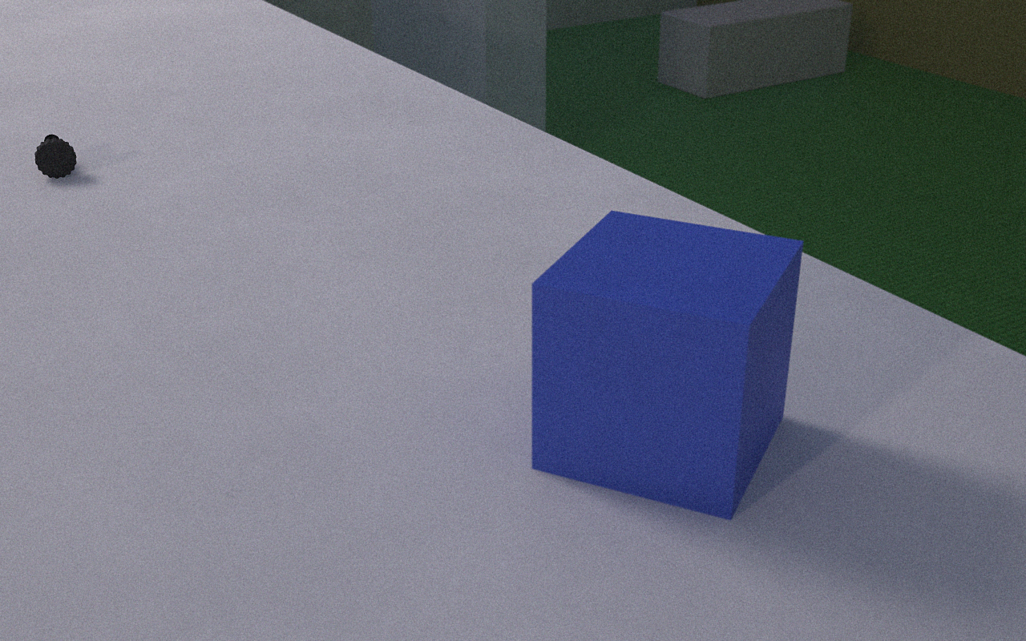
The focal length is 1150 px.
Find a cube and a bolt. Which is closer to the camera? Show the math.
Cube: at (663, 359), depth ≈ 22.9 cm
Bolt: at (55, 157), depth ≈ 42.5 cm
Comparison: 22.9 < 42.5
Answer: cube
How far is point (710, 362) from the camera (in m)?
0.225
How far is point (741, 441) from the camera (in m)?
0.232
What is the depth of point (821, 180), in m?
2.607
